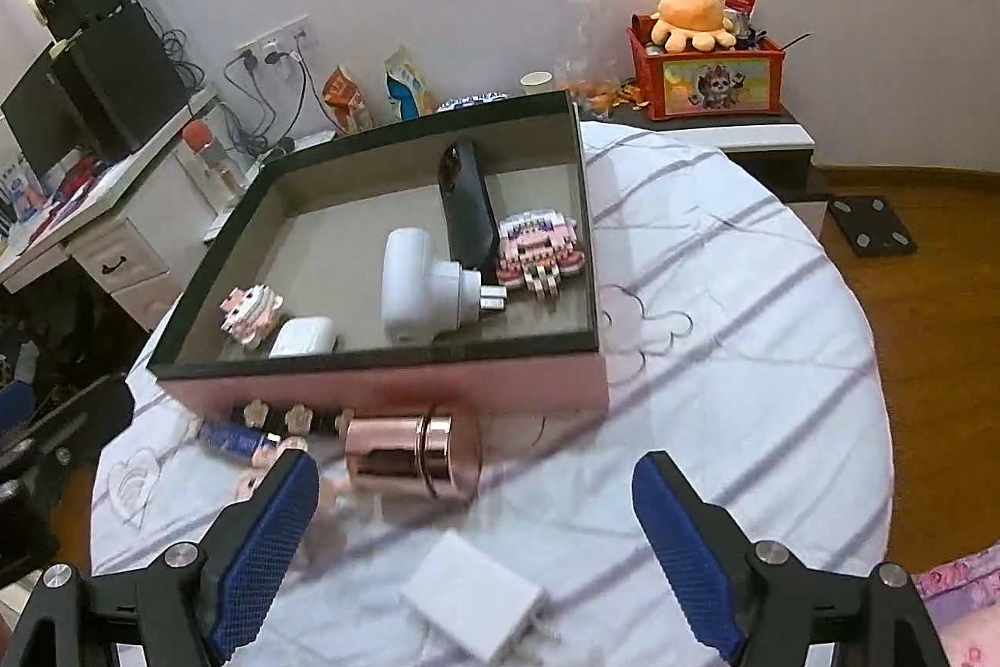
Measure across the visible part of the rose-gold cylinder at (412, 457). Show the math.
Physical size: about 3.6 cm
Edge pixels: (412, 414), (412, 495)
Size in pixels = 495 - 414 = 81 px
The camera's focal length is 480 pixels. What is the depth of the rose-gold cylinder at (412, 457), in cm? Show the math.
Depth = focal length * physical size / size in pixels = 480 * 3.6 / 81 = 21.3 cm
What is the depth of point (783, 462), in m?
0.177
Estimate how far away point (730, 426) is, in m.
0.197
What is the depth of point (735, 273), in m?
0.248
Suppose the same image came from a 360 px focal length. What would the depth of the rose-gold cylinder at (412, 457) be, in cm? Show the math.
Depth = focal length * physical size / size in pixels = 360 * 3.6 / 81 = 16.0 cm
